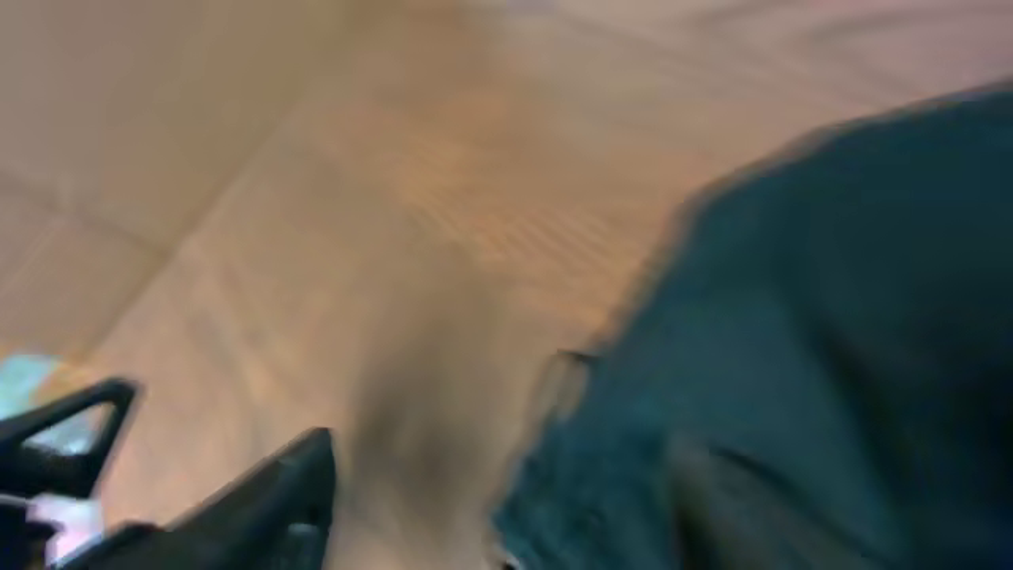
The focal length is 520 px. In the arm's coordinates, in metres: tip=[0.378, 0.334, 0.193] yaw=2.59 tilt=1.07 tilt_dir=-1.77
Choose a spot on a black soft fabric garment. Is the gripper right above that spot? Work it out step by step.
Black soft fabric garment: pixel (811, 355)
Spot straight below the gripper: (724, 543)
Offset right in the image ~ 0.057 m
Offset up in the image ~ 0.068 m
Image right, in the arm's axes = (cos(yaw), sin(yaw)) = (cos(2.59), sin(2.59)) = (-0.852, 0.524)
Image up, in the arm's axes = (-sin(yaw), cos(yaw)) = (-0.524, -0.852)
Move = offset right * image right + offset up * image up = 0.057 * (-0.852, 0.524) + 0.068 * (-0.524, -0.852) = (-0.084, -0.028) m
New position = tip + move = (0.378, 0.334) + (-0.084, -0.028) = (0.294, 0.306) m
Distance to move = sqrt((-0.084)**2 + (-0.028)**2) = 0.089 m
Lined up (within 0.02 m)? 0.089 >= 0.02, so no
